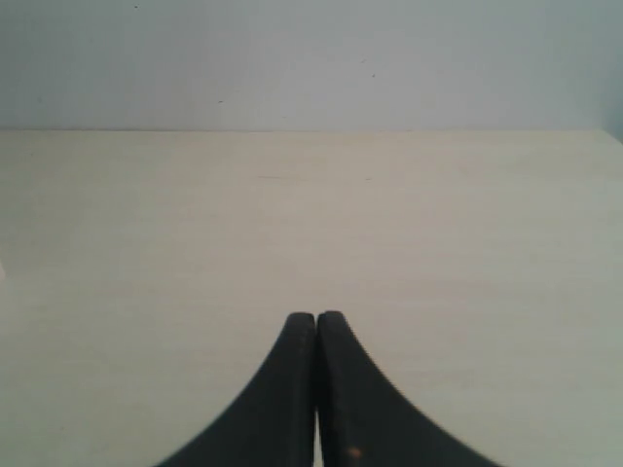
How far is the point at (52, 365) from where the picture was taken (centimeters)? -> Estimated at 33.6 centimeters.
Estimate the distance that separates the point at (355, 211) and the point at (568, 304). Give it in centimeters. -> About 21.1 centimeters.
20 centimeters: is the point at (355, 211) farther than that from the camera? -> yes
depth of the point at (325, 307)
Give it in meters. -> Estimated at 0.384 meters.
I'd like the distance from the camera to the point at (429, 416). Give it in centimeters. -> That's 30.1 centimeters.
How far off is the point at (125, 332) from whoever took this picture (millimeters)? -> 362 millimeters.
